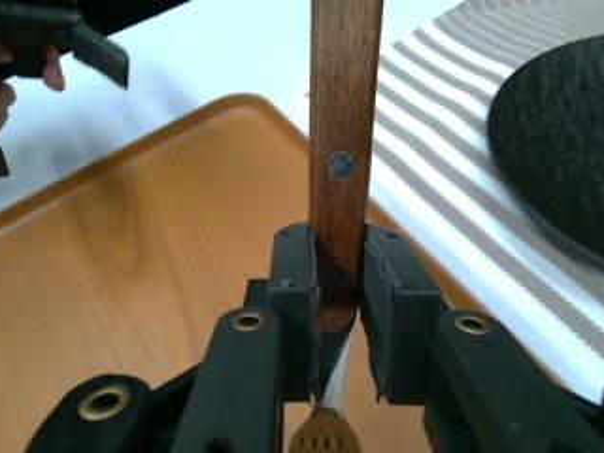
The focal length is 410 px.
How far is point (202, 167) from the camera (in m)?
0.302
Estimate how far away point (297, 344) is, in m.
0.075
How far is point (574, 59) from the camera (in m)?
0.281
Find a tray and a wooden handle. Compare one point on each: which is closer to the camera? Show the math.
Tray: pixel (83, 287), depth ≈ 25.6 cm
Wooden handle: pixel (333, 214), depth ≈ 8.9 cm
Compare the depths: 8.9 < 25.6
Closer to the camera: wooden handle
